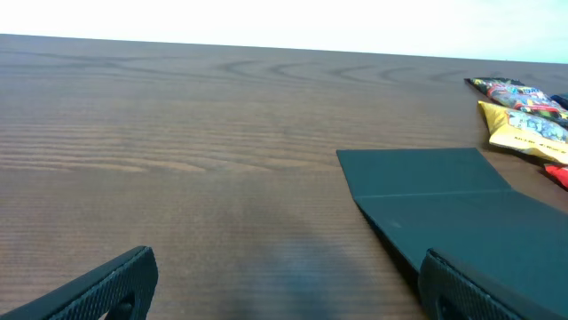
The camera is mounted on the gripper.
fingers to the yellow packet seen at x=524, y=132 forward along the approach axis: 27.6 centimeters
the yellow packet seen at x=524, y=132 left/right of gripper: right
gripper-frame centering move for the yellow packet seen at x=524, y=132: 30.6 centimeters to the right, 5.8 centimeters down
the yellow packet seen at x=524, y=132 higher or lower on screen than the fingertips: higher
